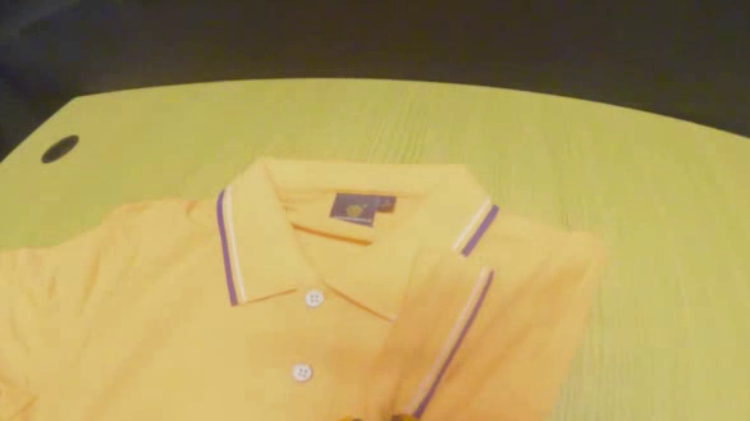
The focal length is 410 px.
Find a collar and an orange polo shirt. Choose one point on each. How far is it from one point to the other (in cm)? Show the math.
Collar: at (268, 265), depth ≈ 22.7 cm
Orange polo shirt: at (319, 297), depth ≈ 21.1 cm
Difference across the image ≈ 3.6 cm
Depth difference = 22.7 - 21.1 = 1.6 cm
Distance = √(difference across the image² + depth difference²) = √(3.6² + 1.6²) = 3.9 cm
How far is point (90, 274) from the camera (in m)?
0.232
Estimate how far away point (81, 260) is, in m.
0.241
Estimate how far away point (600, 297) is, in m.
0.202
